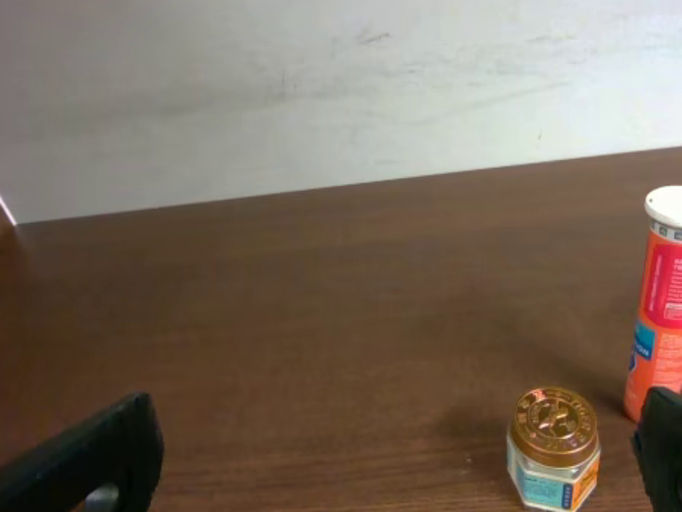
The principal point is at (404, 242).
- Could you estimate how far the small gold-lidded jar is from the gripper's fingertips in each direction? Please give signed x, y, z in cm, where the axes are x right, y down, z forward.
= (6.7, 5.2, 12.6)
